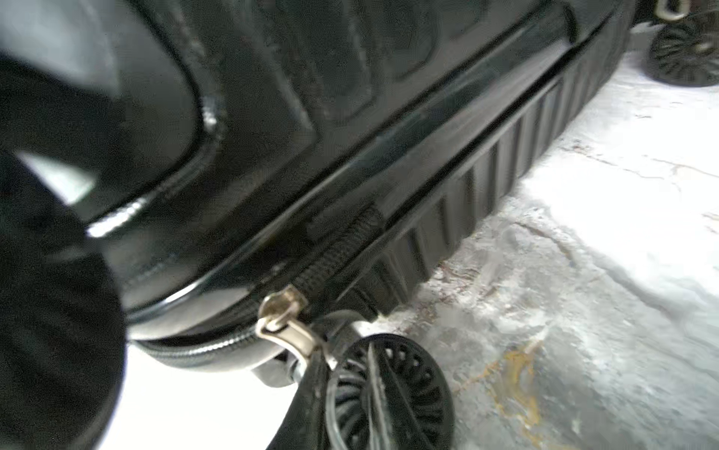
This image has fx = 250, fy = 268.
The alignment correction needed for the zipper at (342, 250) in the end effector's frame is 4 millimeters left and 40 millimeters up.
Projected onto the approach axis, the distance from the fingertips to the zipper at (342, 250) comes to 13 millimeters.
